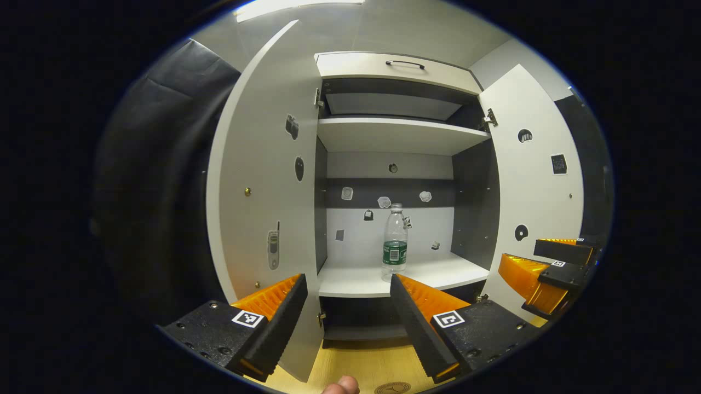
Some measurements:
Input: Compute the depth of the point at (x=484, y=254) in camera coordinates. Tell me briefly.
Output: The point at (x=484, y=254) sits about 0.376 m away.
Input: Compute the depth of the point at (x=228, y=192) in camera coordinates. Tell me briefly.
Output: The point at (x=228, y=192) sits about 0.100 m away.
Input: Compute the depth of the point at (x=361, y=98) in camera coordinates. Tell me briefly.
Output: The point at (x=361, y=98) sits about 0.479 m away.
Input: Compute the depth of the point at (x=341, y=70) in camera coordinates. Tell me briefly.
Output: The point at (x=341, y=70) sits about 0.341 m away.
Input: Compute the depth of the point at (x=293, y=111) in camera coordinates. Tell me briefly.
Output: The point at (x=293, y=111) sits about 0.211 m away.
